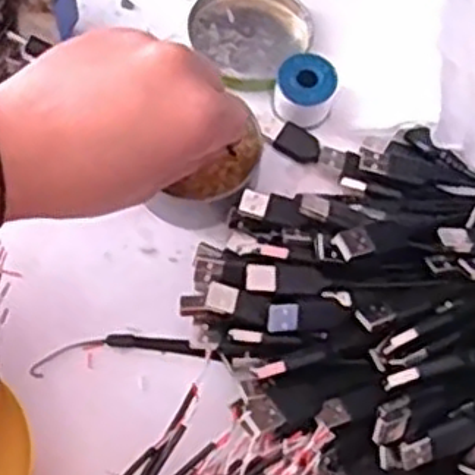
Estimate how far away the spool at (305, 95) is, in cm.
43.3
